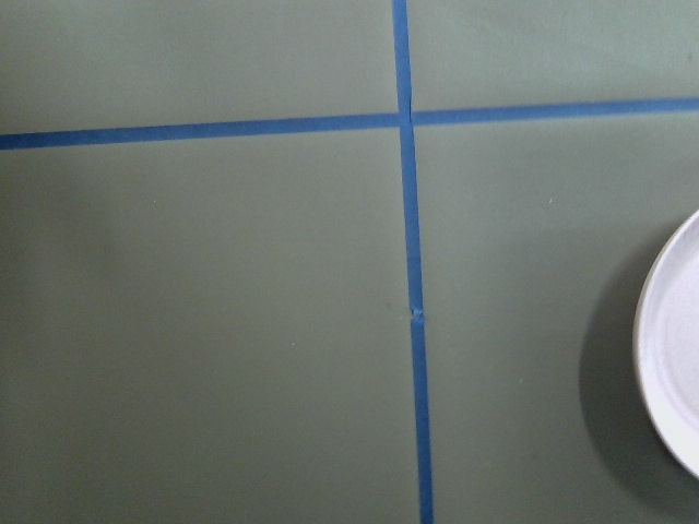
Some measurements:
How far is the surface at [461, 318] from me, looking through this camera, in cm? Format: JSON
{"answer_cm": 36.4}

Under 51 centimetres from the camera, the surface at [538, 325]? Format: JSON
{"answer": true}

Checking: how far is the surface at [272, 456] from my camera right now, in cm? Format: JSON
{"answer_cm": 36.1}

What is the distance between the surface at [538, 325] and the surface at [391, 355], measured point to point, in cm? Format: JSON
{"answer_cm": 10.9}

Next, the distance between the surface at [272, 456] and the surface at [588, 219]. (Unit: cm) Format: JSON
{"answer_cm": 28.3}

